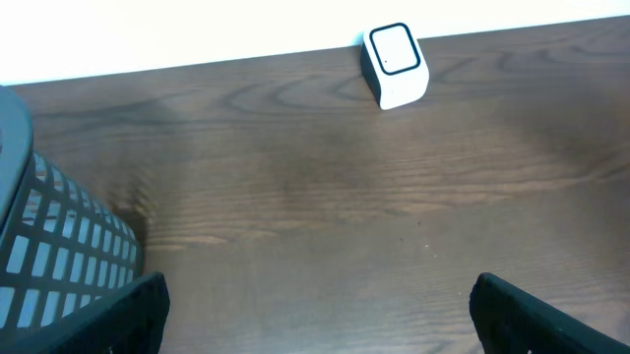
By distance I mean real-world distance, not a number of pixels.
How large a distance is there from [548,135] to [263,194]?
1.644 ft

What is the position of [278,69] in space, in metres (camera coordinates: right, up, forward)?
(-0.074, 0.206, 0.608)

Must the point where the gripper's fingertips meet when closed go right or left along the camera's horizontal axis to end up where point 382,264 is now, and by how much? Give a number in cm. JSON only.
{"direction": "right", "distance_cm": 9.5}

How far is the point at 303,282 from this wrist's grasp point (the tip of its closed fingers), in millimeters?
376

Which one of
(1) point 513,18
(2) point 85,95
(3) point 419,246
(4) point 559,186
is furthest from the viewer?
(1) point 513,18

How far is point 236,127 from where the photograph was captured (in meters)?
0.556

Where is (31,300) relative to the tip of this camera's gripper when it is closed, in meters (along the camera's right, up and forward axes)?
(-0.216, -0.060, 0.145)

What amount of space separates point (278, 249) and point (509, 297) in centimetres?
41.3

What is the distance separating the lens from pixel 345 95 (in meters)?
0.584

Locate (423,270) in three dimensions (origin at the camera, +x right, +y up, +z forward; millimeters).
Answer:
(153, -135, 459)

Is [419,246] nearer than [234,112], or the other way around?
[419,246]

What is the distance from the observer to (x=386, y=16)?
0.583 meters

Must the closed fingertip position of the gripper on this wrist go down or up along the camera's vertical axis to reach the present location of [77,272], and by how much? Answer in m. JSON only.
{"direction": "down", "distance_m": 0.056}

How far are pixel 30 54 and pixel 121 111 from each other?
17.4 centimetres

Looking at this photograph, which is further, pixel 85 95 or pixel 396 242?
pixel 85 95

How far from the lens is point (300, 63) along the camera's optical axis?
2.013ft

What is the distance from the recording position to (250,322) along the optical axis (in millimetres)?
431

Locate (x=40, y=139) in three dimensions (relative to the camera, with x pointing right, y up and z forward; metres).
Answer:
(-0.477, 0.066, 0.546)

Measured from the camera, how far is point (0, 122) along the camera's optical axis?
0.744 ft

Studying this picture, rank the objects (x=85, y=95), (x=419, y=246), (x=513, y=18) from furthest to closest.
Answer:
(x=513, y=18) > (x=85, y=95) > (x=419, y=246)

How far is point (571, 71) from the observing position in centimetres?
61.1

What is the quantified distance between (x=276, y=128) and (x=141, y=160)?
0.230m

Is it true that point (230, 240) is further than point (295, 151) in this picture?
No

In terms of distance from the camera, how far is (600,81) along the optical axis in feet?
1.973

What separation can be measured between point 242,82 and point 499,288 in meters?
0.583

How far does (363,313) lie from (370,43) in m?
0.416

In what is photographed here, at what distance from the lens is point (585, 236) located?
1.576 feet
